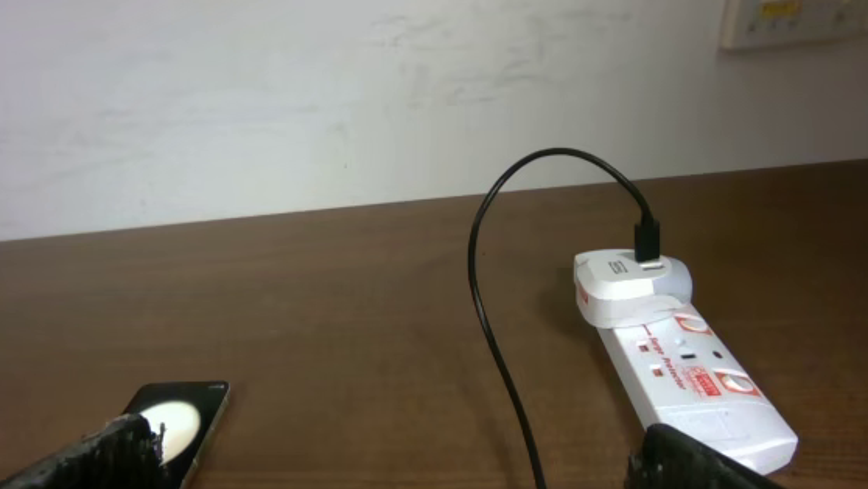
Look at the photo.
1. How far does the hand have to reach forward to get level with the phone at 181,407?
19.7 cm
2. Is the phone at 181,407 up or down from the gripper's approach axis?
down
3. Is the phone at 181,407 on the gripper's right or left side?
left
